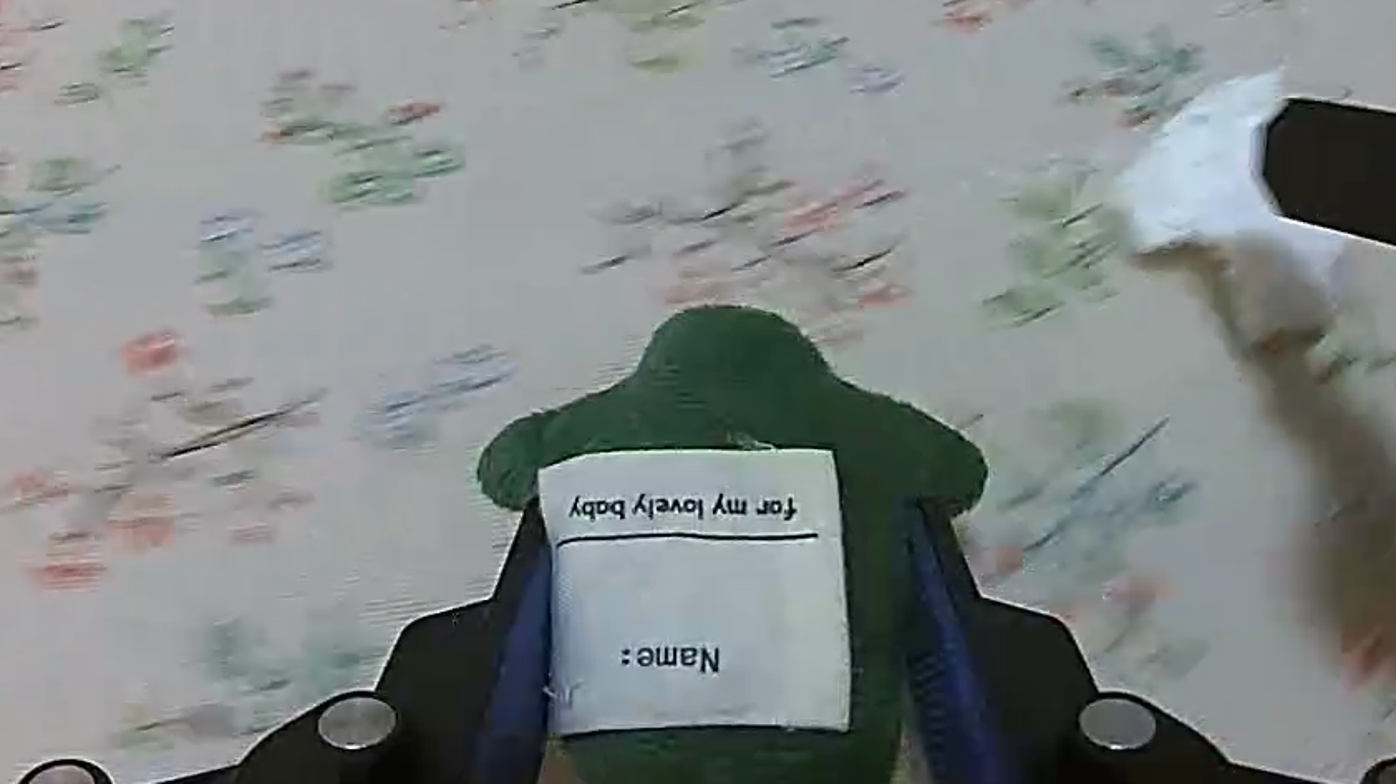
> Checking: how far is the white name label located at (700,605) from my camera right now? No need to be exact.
About 4 in
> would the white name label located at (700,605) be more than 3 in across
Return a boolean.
False
